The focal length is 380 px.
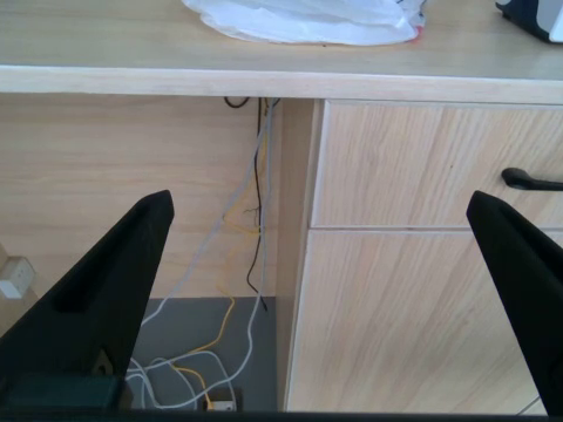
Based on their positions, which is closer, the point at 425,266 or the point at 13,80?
the point at 13,80

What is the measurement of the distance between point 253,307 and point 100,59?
0.975m

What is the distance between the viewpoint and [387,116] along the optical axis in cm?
28.5

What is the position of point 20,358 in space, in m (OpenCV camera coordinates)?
(-0.047, 0.026, 0.071)

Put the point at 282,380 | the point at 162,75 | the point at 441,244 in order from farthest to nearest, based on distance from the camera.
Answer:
the point at 282,380
the point at 441,244
the point at 162,75

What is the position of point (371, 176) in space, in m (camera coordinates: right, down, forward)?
(0.075, -0.029, 0.321)

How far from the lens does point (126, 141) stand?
2.753 feet

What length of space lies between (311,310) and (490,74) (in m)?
0.301

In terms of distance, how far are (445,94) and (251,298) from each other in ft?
3.286

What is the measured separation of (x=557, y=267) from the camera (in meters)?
0.096

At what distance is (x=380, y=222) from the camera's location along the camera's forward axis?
357 mm

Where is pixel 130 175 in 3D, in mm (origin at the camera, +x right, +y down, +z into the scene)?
(-342, -81, 896)

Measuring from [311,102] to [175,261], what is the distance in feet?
2.910

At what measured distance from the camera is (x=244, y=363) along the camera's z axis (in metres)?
1.055

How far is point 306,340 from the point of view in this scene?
49.7cm

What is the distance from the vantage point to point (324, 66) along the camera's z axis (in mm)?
269

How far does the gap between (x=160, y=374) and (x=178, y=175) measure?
548 millimetres

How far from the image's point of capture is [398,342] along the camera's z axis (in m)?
0.509

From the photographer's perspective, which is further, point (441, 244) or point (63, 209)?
point (63, 209)

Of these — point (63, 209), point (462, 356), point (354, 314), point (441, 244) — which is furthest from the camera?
point (63, 209)

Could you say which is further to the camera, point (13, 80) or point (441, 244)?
point (441, 244)

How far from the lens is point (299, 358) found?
20.79 inches

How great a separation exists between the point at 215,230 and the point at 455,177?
76.5 centimetres
